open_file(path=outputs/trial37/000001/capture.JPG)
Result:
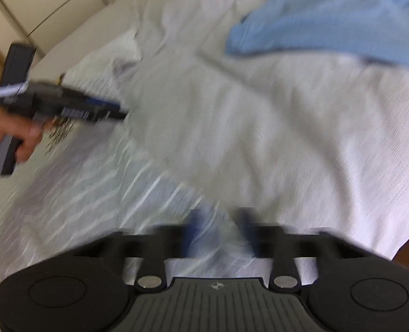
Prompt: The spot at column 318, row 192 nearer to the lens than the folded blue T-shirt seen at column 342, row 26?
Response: Yes

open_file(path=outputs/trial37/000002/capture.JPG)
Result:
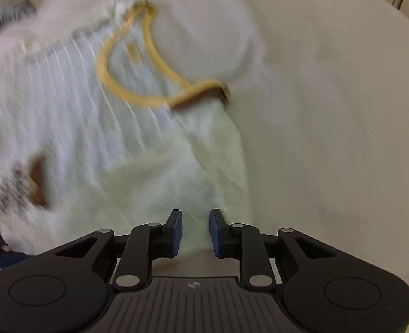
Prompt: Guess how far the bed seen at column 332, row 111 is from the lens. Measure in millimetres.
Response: 213

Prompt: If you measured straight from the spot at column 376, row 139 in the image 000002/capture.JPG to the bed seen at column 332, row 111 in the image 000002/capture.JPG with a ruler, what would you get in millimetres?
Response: 64

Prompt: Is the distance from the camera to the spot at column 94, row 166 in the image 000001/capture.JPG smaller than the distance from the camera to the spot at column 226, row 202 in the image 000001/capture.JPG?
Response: No

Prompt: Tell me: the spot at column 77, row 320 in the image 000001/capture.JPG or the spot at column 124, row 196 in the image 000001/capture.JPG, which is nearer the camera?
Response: spot at column 77, row 320 in the image 000001/capture.JPG

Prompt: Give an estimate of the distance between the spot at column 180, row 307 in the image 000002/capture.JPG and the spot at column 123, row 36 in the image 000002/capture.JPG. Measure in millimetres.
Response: 340

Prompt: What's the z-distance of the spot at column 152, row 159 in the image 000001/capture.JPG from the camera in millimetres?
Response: 219

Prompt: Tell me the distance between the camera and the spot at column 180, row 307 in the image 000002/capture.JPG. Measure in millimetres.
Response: 48

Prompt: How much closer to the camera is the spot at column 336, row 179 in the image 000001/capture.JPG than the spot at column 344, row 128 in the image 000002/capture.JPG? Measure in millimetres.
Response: 49

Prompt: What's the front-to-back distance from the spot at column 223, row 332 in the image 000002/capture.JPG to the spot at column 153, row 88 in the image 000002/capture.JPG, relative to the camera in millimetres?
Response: 190

